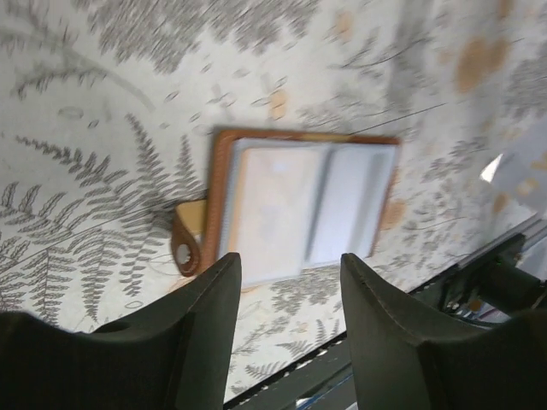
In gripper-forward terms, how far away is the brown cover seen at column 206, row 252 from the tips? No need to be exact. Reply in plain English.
Approximately 37 mm.

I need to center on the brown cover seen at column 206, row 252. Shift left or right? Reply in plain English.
Left, judging by the image.

